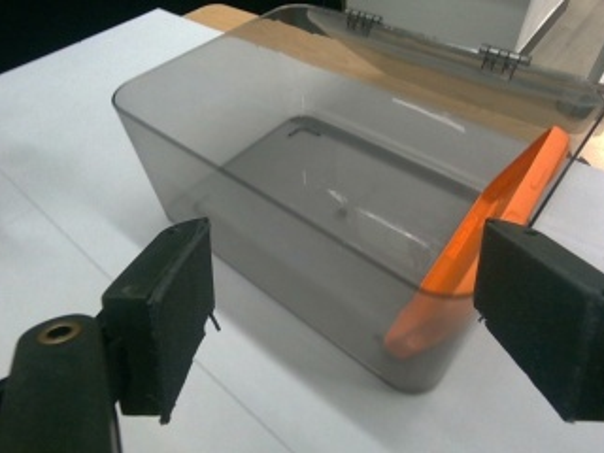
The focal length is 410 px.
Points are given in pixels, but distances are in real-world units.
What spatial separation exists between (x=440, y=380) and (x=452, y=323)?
3.01 inches

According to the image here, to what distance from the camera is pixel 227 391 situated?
0.22 m

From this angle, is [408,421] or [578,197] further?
[578,197]

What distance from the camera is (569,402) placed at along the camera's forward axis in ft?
0.23

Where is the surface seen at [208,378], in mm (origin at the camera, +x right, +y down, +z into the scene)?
(-51, 84, 227)

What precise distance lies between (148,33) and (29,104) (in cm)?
18.2

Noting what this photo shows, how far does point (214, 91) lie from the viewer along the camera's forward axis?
0.980 ft

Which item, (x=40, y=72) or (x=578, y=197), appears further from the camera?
(x=40, y=72)

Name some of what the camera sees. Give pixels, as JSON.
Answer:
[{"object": "box", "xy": [285, 199]}]

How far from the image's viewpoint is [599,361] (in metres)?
0.07

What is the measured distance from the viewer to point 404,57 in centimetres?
29.5

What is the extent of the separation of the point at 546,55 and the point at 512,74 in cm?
175.6

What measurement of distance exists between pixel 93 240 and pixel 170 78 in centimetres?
12.9

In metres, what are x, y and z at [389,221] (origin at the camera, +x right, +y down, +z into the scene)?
(0.062, -0.003, 0.290)

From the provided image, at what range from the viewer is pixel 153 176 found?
263 mm

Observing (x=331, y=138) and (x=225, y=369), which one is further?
(x=331, y=138)

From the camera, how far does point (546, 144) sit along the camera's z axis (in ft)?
0.73

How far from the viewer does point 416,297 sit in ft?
0.46
